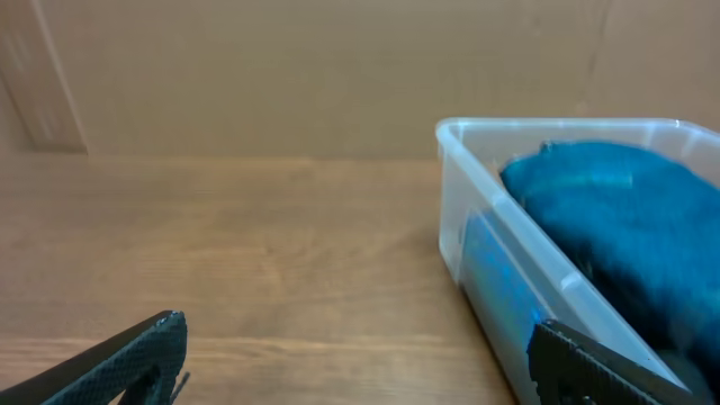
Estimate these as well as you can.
I need the actual distance from the spot at (213, 367) to the cardboard wall @ (336, 68), not the on-screen one. [mm] Roughly is fine. Number only. 441
For my depth test, please say which of the cardboard wall @ (336, 68) and the spot at (584, 232) is the farther object. cardboard wall @ (336, 68)
Kindly provide the distance between the spot at (584, 232) and the spot at (205, 225). [mm] Roughly is fine. Number only. 388
Which is the more faraway one, the spot at (213, 367) or the spot at (450, 264)? spot at (450, 264)
How far does the camera sit from the spot at (389, 239), in mm? Roughly is fine. Number only. 423
